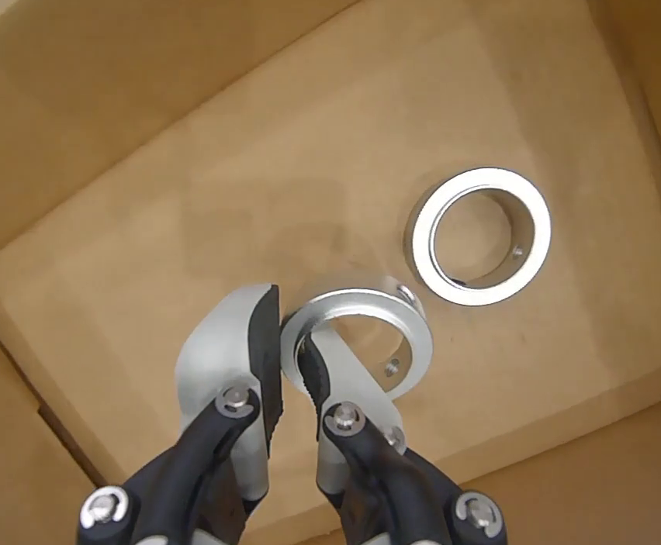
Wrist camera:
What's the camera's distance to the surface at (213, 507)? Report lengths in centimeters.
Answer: ~7 cm
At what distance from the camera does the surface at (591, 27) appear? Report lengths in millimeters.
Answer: ~144 mm
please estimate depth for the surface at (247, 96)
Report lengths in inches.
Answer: ~6 in
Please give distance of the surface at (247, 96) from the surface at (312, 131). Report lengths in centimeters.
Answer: ~3 cm
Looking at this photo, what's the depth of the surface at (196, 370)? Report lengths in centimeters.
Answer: ~9 cm
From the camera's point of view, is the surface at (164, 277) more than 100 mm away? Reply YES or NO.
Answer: YES
